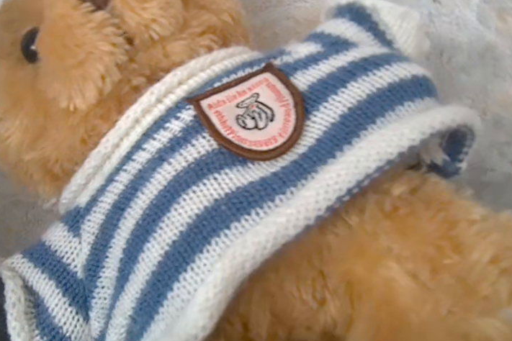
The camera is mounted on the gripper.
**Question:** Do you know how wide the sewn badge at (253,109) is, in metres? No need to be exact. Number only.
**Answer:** 0.03

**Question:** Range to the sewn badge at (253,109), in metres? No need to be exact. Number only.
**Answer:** 0.15

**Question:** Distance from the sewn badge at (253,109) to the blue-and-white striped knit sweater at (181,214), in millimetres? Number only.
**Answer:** 39

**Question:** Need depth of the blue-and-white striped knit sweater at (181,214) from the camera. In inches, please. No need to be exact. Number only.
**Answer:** 6

